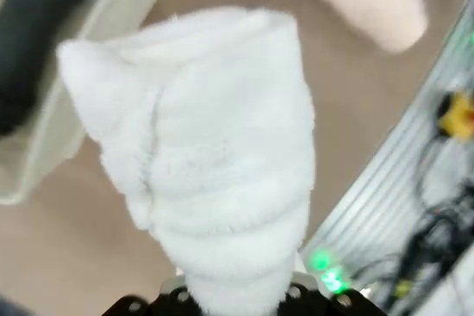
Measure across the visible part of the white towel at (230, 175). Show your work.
Actual size ≈ 5.7 cm
Edges: (125, 199), (314, 156)
Size in pixels = sqrt((314 - 125)^2 + (199 - 156)^2) = 194 px
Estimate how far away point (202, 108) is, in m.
0.073
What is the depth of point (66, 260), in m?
0.387
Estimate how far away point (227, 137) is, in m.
0.076
